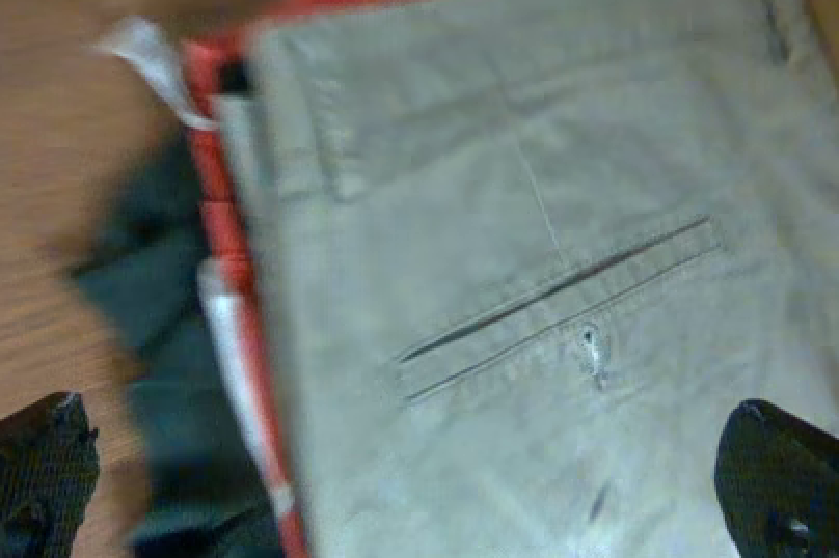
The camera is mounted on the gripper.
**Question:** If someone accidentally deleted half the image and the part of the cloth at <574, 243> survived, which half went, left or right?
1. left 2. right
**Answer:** 1. left

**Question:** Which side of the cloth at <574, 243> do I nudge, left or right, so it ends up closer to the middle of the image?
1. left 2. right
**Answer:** 2. right

